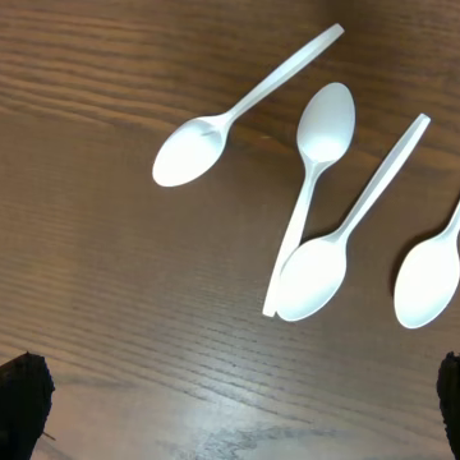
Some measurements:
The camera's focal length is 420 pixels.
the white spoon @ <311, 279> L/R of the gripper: right
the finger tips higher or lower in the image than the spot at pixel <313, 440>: higher
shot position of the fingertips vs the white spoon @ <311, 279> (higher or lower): lower
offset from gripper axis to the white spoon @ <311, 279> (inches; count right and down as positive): [2, 3]
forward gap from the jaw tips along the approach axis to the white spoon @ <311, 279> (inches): 6
